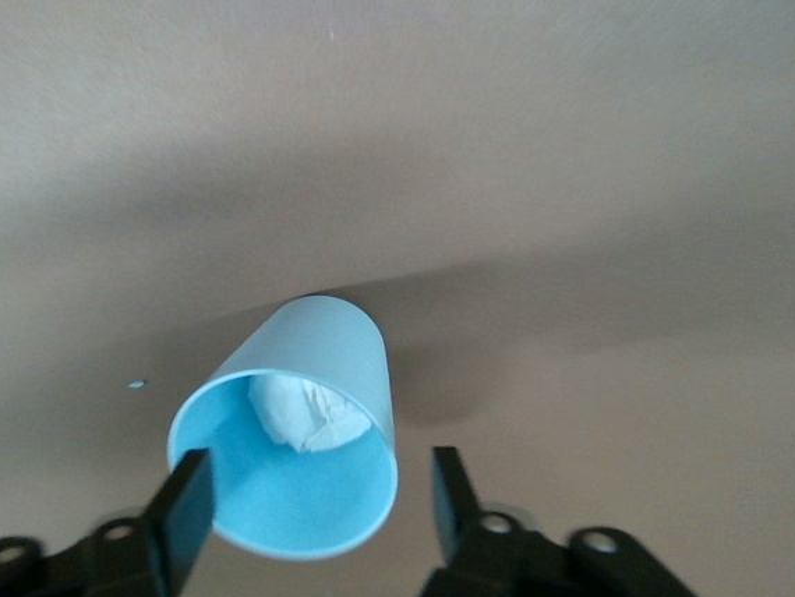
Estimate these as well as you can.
Operator: does the gripper need to shift right to line up with the brighter blue cup
Robot: No.
Operator: Along the approach direction, how far must the gripper still advance to reach the brighter blue cup?
Robot: About 1.7 cm.
Operator: vertical offset, wrist-cam image, gripper line to the brighter blue cup
Robot: 2.2 cm down.
